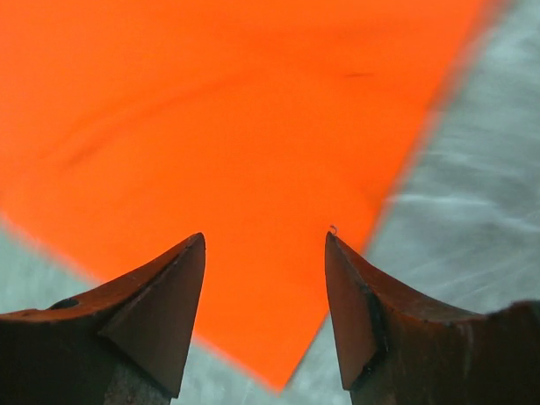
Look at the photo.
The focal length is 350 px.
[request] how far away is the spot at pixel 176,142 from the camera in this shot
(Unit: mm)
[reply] About 250 mm.
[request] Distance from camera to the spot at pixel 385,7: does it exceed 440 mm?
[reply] No.
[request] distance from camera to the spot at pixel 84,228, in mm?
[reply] About 306 mm.
